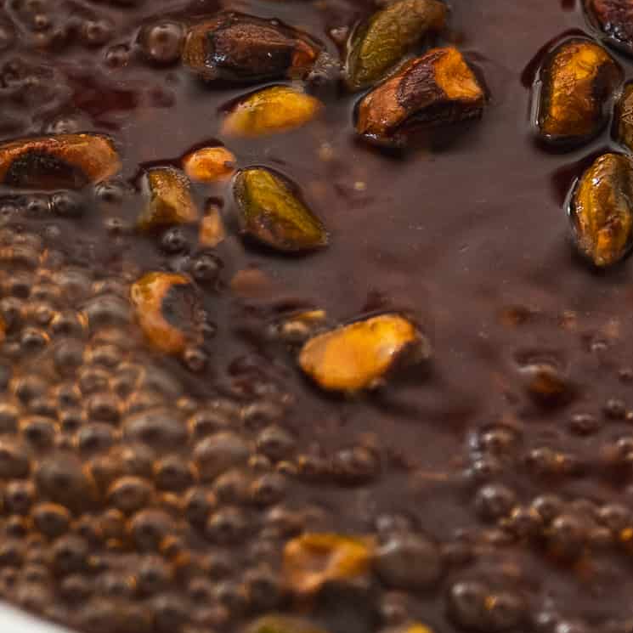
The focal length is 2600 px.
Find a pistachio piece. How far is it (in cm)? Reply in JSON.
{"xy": [246, 49], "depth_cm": 32.5}
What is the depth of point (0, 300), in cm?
30.6
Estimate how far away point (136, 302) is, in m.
0.31
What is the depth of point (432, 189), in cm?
31.9
